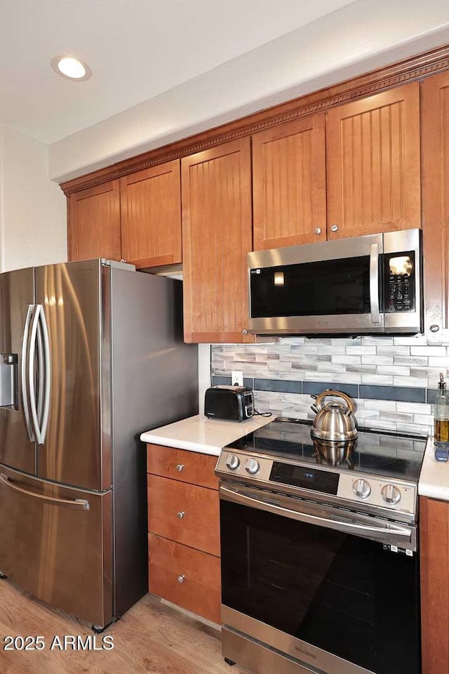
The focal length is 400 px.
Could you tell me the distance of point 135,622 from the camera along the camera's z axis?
1.97 metres

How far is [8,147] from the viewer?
2.51m

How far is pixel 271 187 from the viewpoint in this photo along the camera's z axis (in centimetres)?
194

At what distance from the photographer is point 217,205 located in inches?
83.2

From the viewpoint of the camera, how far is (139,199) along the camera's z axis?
243cm

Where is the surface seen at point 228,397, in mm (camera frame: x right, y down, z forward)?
(22, 339, 2221)

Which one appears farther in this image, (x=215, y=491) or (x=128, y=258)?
(x=128, y=258)

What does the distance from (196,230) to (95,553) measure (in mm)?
1711

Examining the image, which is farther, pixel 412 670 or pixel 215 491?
pixel 215 491

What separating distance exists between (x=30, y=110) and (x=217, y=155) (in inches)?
46.7

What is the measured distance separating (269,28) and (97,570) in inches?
102

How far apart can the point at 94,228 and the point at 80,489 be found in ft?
5.41

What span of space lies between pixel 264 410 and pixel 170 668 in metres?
1.26

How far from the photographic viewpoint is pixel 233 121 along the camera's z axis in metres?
2.02

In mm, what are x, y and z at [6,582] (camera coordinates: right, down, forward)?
(-1267, 1426, 2314)

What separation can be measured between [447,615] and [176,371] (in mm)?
1643

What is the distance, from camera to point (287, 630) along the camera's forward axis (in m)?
1.56

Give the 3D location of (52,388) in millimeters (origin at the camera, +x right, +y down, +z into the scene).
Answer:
(-883, 265, 2049)

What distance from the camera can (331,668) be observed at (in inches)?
57.3

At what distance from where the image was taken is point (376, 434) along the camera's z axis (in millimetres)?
1922

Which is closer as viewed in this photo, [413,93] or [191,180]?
[413,93]

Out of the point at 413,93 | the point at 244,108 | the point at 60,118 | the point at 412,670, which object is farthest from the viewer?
the point at 60,118

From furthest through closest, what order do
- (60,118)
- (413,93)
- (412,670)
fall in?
(60,118), (413,93), (412,670)
